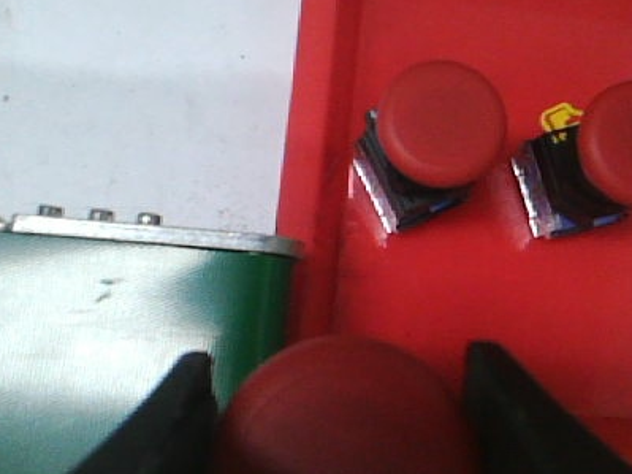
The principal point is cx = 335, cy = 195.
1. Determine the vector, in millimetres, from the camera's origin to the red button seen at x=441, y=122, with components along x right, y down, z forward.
[30, -21, 224]
